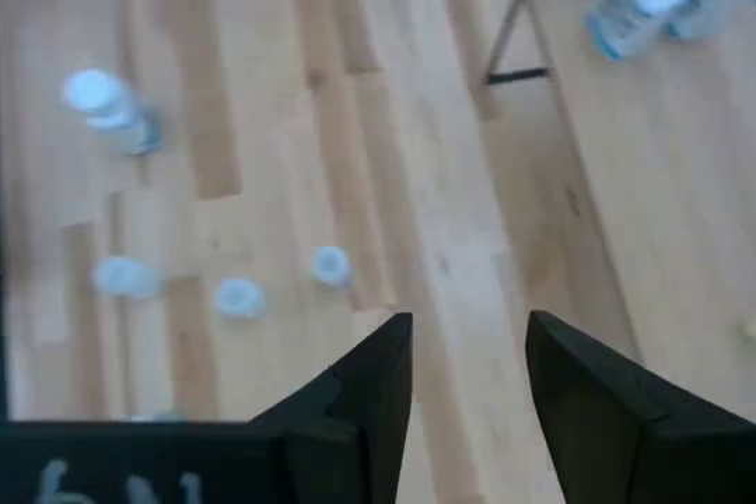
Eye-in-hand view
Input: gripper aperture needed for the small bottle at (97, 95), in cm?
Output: about 4.9cm
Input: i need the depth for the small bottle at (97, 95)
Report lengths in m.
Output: about 0.396m
